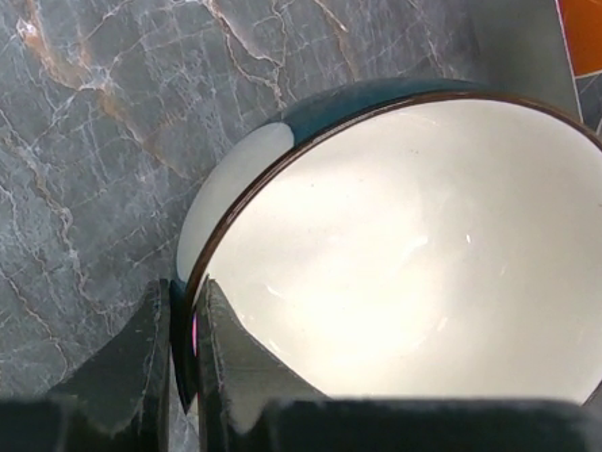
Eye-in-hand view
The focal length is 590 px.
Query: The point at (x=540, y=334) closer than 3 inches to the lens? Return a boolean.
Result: False
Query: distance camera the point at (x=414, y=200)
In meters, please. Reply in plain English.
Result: The camera sees the point at (x=414, y=200) at a depth of 0.166 meters.
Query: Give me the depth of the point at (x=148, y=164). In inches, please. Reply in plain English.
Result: The range from the camera to the point at (x=148, y=164) is 7.8 inches.
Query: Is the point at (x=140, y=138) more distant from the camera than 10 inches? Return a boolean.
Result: False
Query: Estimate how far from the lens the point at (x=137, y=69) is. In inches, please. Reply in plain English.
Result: The estimated depth of the point at (x=137, y=69) from the camera is 7.6 inches.
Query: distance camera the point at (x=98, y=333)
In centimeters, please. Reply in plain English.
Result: The estimated depth of the point at (x=98, y=333) from the camera is 19.2 centimeters.
